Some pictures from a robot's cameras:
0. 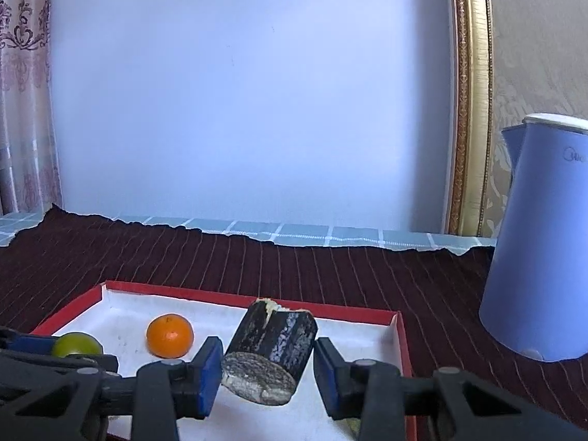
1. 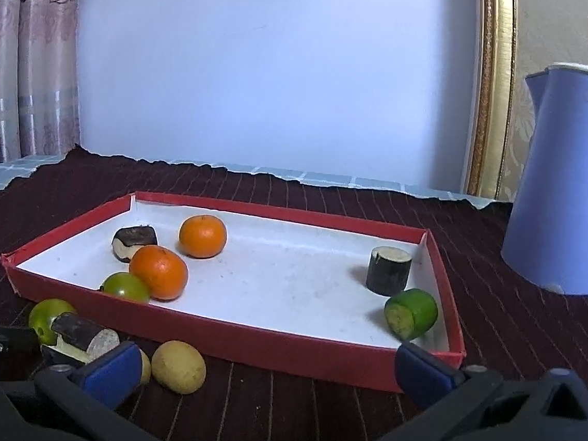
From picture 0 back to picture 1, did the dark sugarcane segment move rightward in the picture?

yes

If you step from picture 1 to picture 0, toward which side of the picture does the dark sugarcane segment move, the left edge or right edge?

left edge

